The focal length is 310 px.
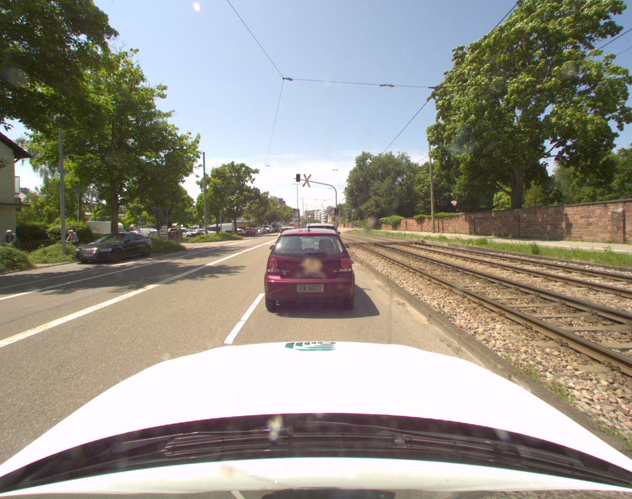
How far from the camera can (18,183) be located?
19336 mm

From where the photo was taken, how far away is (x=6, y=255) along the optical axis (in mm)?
12243

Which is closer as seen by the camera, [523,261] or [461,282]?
[461,282]

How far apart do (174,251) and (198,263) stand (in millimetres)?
10200

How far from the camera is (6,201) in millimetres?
18891

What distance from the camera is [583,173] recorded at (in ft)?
76.7

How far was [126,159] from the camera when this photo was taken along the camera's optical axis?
17.3 meters

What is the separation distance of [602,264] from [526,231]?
1342cm

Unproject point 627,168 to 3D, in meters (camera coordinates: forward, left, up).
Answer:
(59.27, -58.21, 15.06)

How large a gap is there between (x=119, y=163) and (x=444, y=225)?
31135mm

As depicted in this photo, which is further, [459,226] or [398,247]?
[459,226]

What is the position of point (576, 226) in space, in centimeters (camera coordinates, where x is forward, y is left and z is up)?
(1764, -1435, 131)

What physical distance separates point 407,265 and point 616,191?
75.3 m

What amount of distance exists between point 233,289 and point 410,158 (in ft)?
231

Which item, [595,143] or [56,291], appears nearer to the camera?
[56,291]

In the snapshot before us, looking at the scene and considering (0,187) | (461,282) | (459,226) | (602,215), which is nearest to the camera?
(461,282)

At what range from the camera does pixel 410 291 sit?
7114mm

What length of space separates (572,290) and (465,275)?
9.00 ft

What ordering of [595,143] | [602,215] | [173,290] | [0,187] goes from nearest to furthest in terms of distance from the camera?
[173,290] → [602,215] → [0,187] → [595,143]

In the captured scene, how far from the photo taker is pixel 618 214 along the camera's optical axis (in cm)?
1510

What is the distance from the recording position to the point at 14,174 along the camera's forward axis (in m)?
19.3

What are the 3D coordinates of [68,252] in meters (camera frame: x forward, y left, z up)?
(15.81, 12.80, -0.12)

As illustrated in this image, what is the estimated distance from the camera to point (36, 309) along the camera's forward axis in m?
5.86
